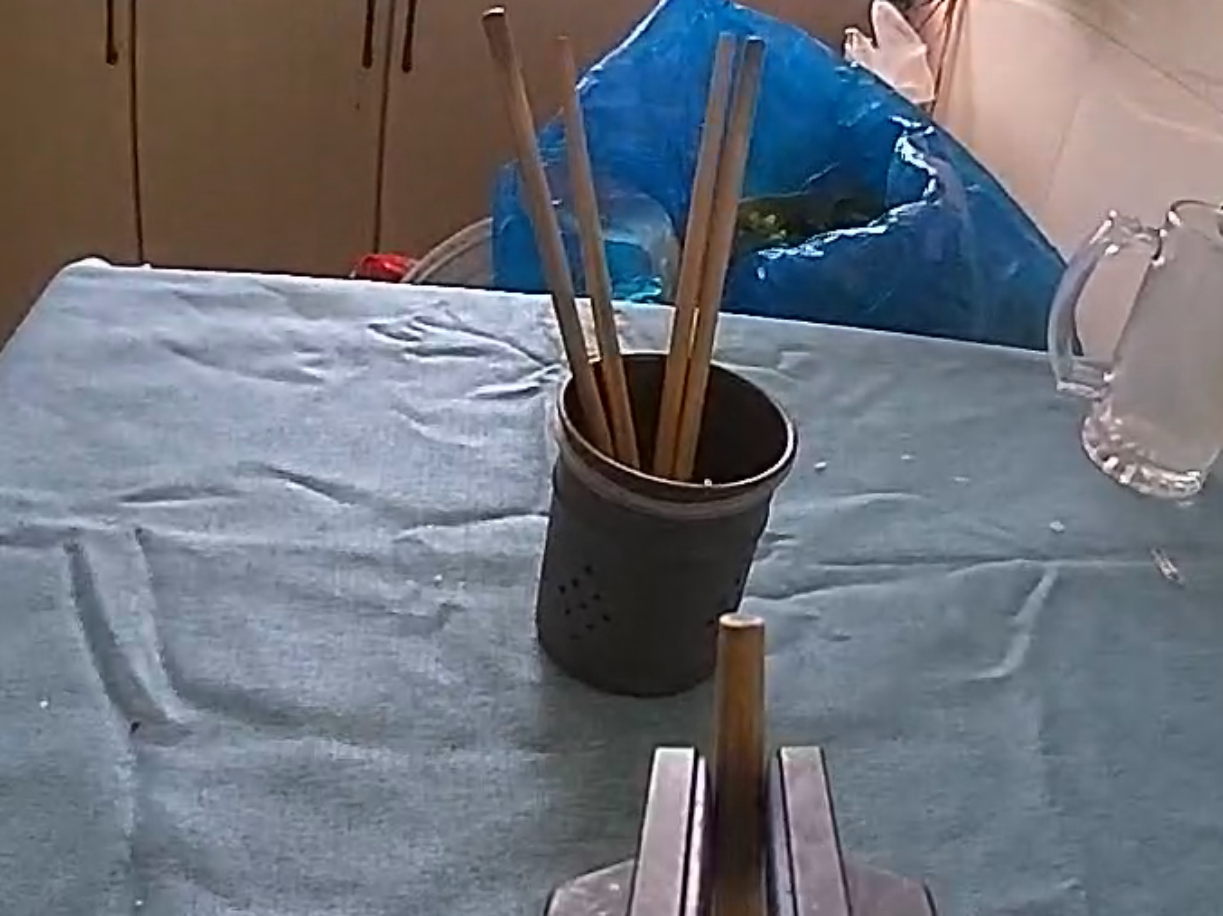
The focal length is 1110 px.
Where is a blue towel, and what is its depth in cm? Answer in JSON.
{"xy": [192, 741], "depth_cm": 33.6}
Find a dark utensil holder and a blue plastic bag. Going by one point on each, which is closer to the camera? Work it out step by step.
Dark utensil holder: pixel (644, 562), depth ≈ 36.3 cm
Blue plastic bag: pixel (954, 261), depth ≈ 74.9 cm
Compare the depths: 36.3 < 74.9
Answer: dark utensil holder
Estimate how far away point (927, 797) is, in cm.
39.3
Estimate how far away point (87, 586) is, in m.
0.37
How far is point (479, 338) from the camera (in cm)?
57.1
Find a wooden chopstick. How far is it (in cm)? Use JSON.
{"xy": [573, 342], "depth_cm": 36.8}
